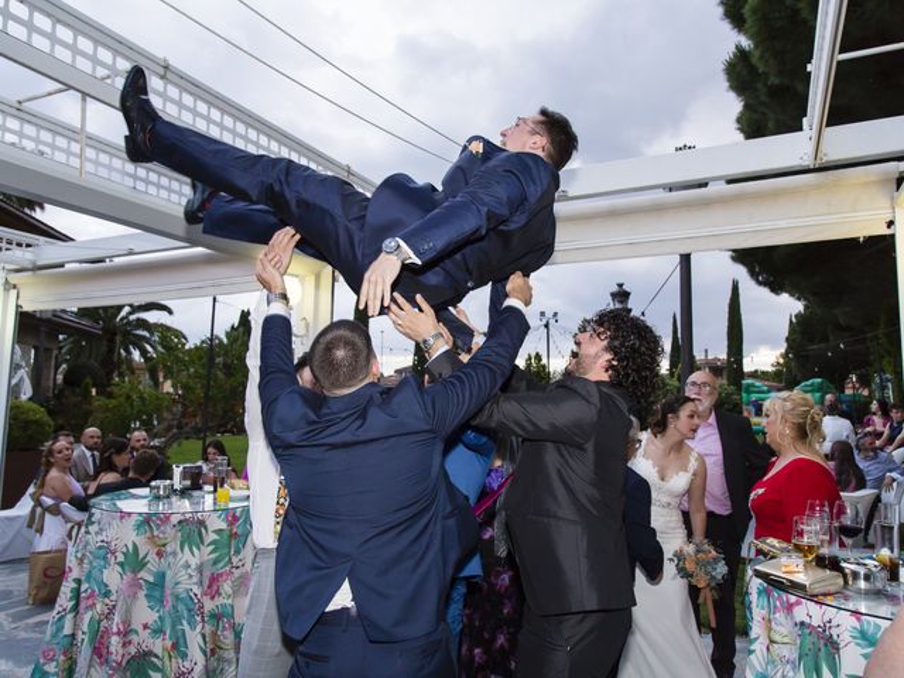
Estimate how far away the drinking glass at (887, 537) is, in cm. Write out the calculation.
Opposite edges: (900, 502), (900, 581)
Actual span ≈ 27.8 cm
Span in pixels = 581 - 502 = 79 px
Focal length ≈ 680 px
Depth = focal length × actual span / span in pixels = 680 × 27.8 / 79 = 239.3 cm
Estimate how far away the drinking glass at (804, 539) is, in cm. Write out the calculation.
Opposite edges: (808, 516), (805, 563)
Actual span ≈ 16.6 cm
Span in pixels = √((808 - 805)² + (563 - 516)²) = 47 px
Depth = focal length × actual span / span in pixels = 680 × 16.6 / 47 = 240.2 cm
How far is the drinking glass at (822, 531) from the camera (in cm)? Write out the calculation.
Opposite edges: (817, 500), (817, 563)
Actual span ≈ 22.2 cm
Span in pixels = 563 - 500 = 63 px
Depth = focal length × actual span / span in pixels = 680 × 22.2 / 63 = 239.6 cm
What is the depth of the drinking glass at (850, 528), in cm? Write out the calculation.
Opposite edges: (852, 498), (844, 554)
Actual span ≈ 22.7 cm
Span in pixels = √((852 - 844)² + (554 - 498)²) = 57 px
Depth = focal length × actual span / span in pixels = 680 × 22.7 / 57 = 270.8 cm
